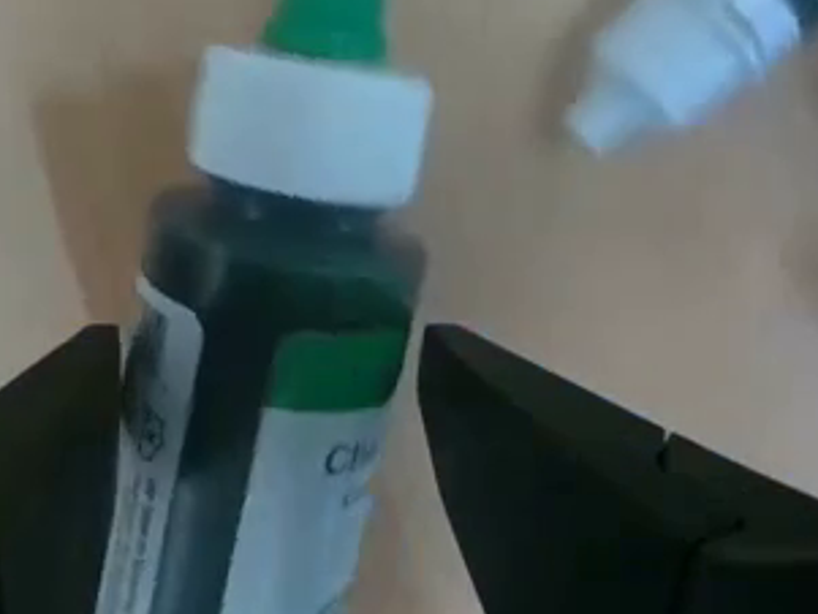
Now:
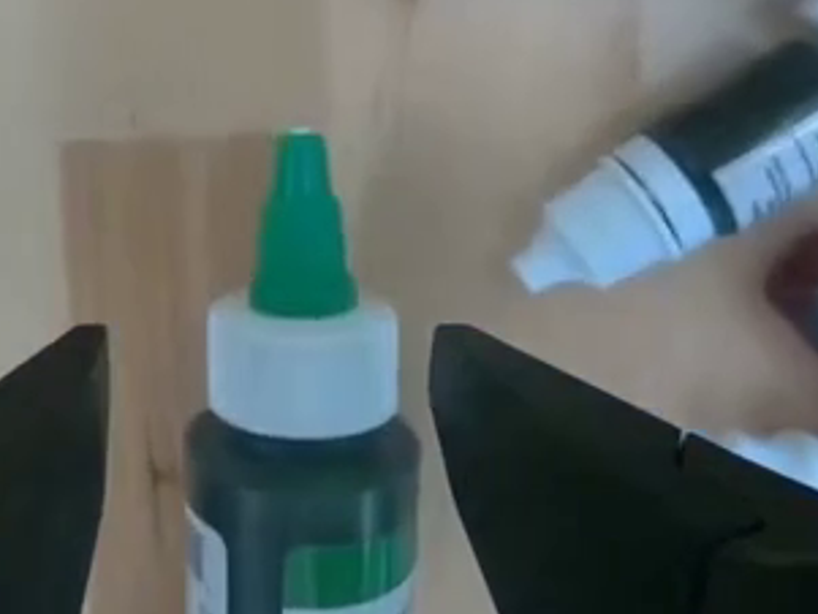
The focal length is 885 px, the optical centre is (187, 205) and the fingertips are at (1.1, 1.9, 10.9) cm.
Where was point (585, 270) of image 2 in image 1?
[653, 105]
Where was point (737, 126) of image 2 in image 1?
out of view
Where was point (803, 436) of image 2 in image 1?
out of view
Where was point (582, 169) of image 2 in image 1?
out of view
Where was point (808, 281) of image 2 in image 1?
out of view
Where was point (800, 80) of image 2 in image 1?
out of view
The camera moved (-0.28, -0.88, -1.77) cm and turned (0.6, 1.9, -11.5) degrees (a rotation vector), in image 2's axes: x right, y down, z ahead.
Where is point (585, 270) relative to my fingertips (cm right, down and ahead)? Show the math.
Match in image 1: (653, 105)
Lens distortion: small
With the camera's turn undone = (653, 105) rotated by (-0.6, -1.9, 11.5) degrees = (625, 206)
Parallax in y = 206 − 270 = -64 px
Pixels from centre = 206 − 205 = 1 px
Depth = (focal length × move down − pixels from centre × move ahead) / parallax = (885 × (-0.88) − 1 × (-1.77)) / (-64) = (-778.8 − (-1.77)) / (-64) = -777.03 / (-64) = 12.1 cm
Right of the camera = (x − centre x) × depth / focal length = (585 − 187) × 12.1 / 885 = 5.4 cm
Down from the camera = (y − centre y) × depth / focal length = (270 − 205) × 12.1 / 885 = 0.9 cm
Offset = (right, down, depth) − fingertips = (5.4, 0.9, 12.1) − (1.1, 1.9, 10.9) = (4.3, -1.0, 1.2) cm
Between the fingers? maybe
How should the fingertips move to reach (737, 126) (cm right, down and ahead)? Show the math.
Match in image 1: out of view, so can't triangulate
Estimated depth ≈ 11.5 cm
Right of the camera = (x − centre x) × depth / focal length = (737 − 187) × 11.5 / 885 = 7.1 cm
Down from the camera = (y − centre y) × depth / focal length = (126 − 205) × 11.5 / 885 = -1.0 cm
Offset = (right, down, depth) − fingertips = (7.1, -1.0, 11.5) − (1.1, 1.9, 10.9) = (6.0, -2.9, 0.6) cm
Between the fingers? no
